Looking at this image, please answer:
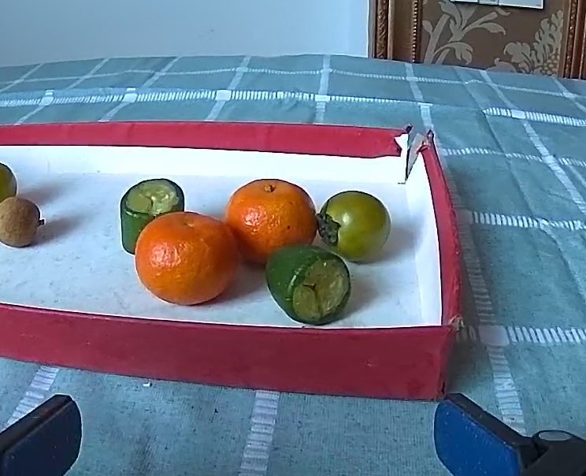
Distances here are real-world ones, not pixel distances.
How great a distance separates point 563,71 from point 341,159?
2.470 feet

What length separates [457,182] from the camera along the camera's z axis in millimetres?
364

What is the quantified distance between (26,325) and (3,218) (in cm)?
9.7

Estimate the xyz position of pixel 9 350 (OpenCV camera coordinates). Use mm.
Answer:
(-112, 44, 212)

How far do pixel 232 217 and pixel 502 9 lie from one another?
77.2cm

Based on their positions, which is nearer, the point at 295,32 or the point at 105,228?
the point at 105,228

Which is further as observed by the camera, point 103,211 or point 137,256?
point 103,211

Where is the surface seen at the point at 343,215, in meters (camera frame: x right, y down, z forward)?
(0.023, -0.010, 0.267)

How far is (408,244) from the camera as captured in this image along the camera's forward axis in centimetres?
29.3

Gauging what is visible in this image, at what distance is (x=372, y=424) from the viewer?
7.68 inches

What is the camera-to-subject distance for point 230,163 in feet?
1.17

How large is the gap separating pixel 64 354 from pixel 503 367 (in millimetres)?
170

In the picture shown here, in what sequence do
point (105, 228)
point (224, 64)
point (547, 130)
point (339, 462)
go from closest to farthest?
point (339, 462) < point (105, 228) < point (547, 130) < point (224, 64)

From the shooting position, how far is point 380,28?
0.83 metres

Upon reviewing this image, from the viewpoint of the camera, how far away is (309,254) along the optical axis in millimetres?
237

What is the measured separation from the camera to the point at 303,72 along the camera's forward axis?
1.927 feet

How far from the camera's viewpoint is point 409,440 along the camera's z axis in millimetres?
189

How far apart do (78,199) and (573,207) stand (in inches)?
11.88

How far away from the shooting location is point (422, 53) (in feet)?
2.83

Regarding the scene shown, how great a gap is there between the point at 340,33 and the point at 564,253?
69.9 centimetres

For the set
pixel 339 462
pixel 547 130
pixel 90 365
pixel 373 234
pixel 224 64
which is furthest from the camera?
pixel 224 64

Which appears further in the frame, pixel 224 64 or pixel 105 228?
pixel 224 64

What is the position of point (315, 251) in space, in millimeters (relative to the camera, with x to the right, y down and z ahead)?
(9, 5, 238)
